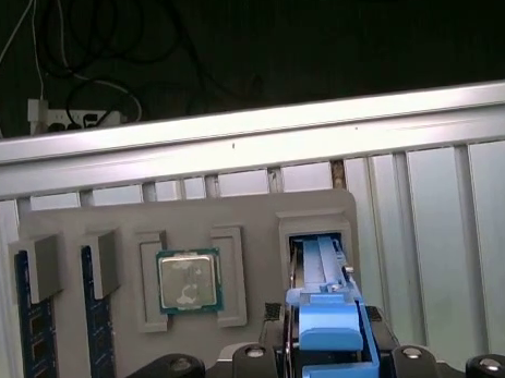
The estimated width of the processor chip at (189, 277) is 3 centimeters.
